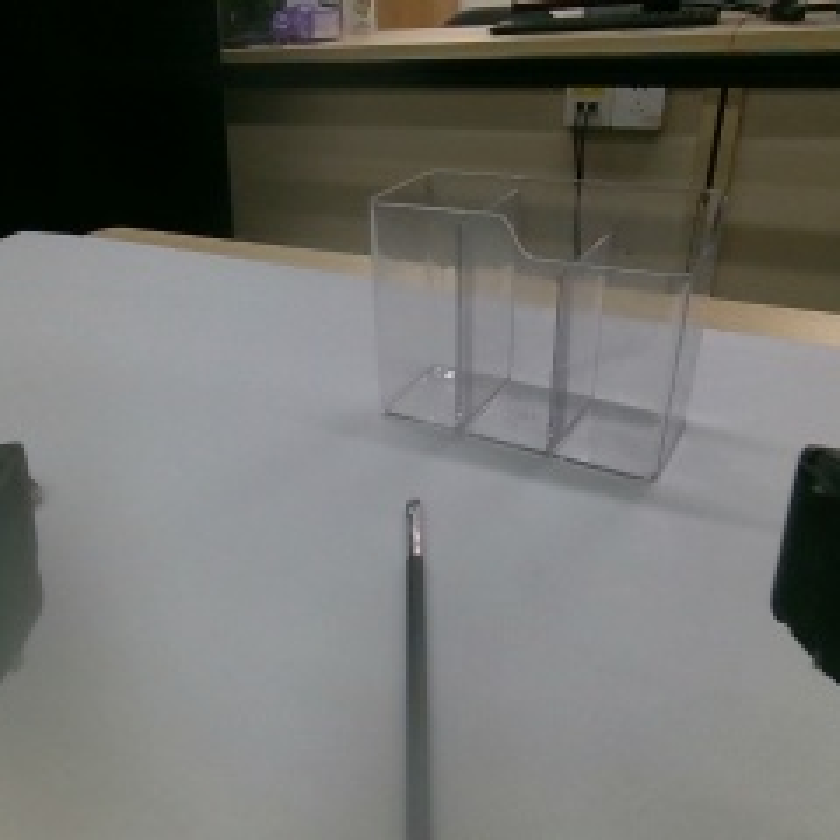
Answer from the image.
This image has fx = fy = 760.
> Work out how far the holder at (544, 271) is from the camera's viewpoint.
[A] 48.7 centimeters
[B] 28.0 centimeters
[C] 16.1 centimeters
B
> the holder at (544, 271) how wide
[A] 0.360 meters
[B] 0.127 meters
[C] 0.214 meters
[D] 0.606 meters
B
